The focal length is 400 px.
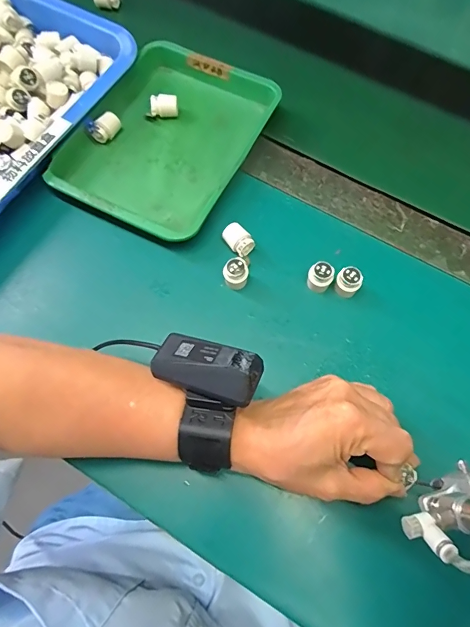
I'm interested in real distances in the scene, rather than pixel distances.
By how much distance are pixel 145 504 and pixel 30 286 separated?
0.217m

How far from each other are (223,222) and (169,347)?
153mm

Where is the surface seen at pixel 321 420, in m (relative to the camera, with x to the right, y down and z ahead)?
(0.054, 0.066, 0.243)

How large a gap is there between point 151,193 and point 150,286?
9.8 cm

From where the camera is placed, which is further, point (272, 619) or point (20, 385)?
point (272, 619)

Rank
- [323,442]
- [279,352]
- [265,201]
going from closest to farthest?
1. [323,442]
2. [279,352]
3. [265,201]

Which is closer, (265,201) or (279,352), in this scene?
(279,352)

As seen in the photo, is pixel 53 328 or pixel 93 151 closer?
pixel 53 328

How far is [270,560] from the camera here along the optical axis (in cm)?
28.7

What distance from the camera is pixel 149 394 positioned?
27.0cm

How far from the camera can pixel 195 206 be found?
387 mm

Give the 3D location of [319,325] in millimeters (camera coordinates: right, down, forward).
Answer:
(75, 10, 346)

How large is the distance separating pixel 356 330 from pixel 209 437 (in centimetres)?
16.4

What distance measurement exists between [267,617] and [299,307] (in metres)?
0.314

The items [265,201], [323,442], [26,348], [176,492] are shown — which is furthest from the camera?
[265,201]

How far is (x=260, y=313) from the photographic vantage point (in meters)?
0.350

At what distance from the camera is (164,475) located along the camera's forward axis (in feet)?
1.002

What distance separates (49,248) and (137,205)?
92mm

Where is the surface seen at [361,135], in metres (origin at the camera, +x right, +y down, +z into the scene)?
(0.169, -0.236, 0.512)

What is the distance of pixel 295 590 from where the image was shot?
0.281 meters

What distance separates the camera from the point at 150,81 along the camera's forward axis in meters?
0.441

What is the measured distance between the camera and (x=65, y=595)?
0.776ft

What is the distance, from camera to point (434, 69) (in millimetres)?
691
